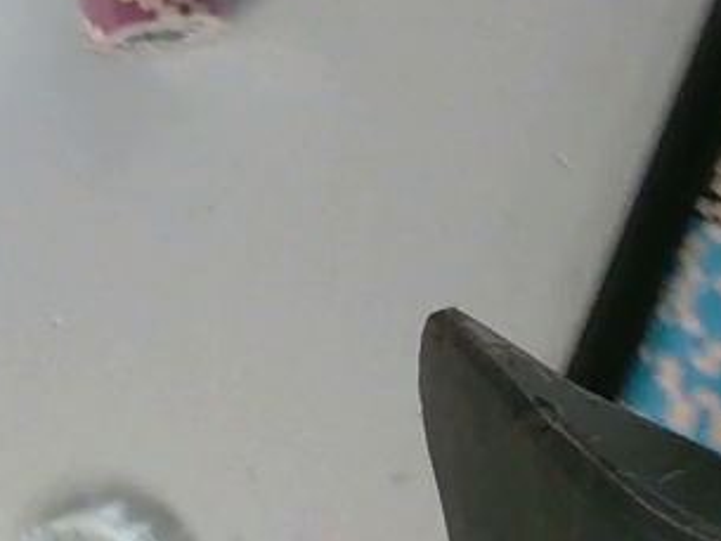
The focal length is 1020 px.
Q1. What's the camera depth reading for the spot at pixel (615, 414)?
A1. about 10.6 cm

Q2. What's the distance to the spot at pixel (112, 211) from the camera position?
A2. about 29.6 cm

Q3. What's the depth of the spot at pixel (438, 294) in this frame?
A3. about 28.1 cm

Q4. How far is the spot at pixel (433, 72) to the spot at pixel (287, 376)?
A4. about 9.3 cm

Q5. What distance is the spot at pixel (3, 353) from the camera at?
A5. about 30.5 cm

